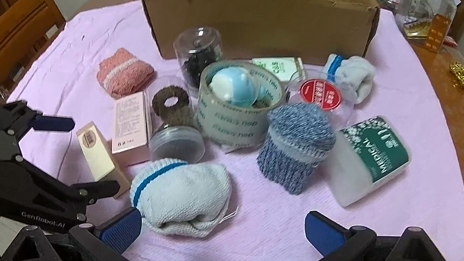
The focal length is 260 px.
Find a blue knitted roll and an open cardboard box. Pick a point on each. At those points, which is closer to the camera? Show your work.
Blue knitted roll: at (295, 141), depth ~ 18.5 cm
Open cardboard box: at (259, 17), depth ~ 26.6 cm
Compare the depths: 18.5 < 26.6
Answer: blue knitted roll
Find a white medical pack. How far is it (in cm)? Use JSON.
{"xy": [368, 157], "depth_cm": 19.4}
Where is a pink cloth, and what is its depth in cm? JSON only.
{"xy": [266, 225], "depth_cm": 21.4}
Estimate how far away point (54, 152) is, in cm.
28.1
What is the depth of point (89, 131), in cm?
23.6
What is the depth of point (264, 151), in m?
0.222
